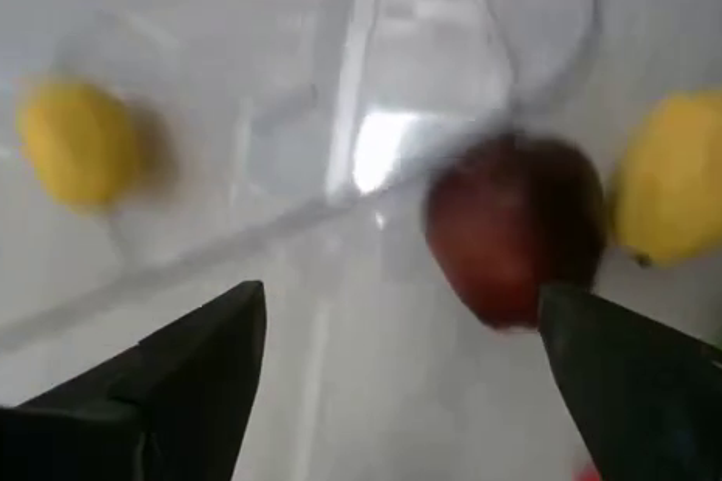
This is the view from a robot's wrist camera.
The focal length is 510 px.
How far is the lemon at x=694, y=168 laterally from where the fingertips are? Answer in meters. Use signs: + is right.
0.110
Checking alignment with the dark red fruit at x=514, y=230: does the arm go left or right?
right
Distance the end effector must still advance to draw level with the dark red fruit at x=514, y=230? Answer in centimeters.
6.3
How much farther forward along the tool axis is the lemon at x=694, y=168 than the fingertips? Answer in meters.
0.077
